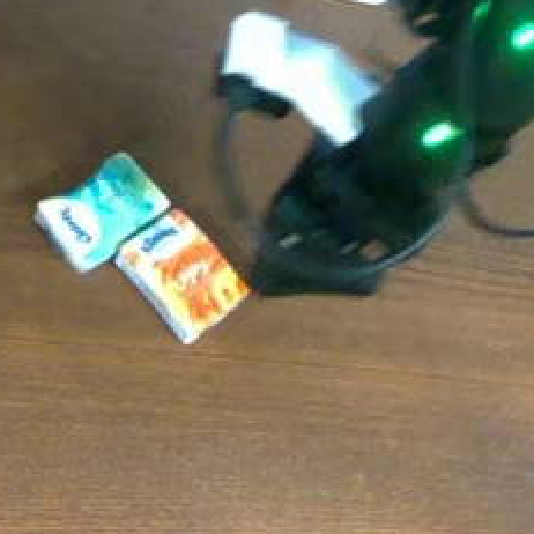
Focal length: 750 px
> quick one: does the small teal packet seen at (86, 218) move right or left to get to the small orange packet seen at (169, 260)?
Right.
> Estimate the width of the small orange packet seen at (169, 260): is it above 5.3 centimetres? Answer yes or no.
Yes.
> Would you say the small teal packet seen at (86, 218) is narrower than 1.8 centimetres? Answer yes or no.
No.
